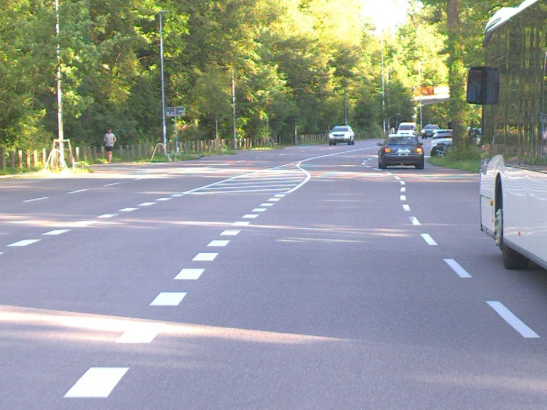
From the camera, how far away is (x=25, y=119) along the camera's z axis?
80.0 meters

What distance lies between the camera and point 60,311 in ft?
52.7

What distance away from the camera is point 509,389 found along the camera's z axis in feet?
37.0

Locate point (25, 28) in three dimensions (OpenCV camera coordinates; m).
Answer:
(-10.06, -7.15, 77.25)

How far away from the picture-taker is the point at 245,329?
1476 centimetres

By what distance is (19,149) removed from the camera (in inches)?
2990

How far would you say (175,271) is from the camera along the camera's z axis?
20.7 m

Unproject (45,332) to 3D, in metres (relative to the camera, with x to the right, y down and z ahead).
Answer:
(-1.73, 0.96, 14.52)

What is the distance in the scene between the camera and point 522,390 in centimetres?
1136

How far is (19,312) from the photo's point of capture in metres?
16.0

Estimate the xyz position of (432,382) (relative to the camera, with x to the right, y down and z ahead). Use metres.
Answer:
(0.98, 1.09, 11.73)

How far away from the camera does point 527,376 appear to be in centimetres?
1199
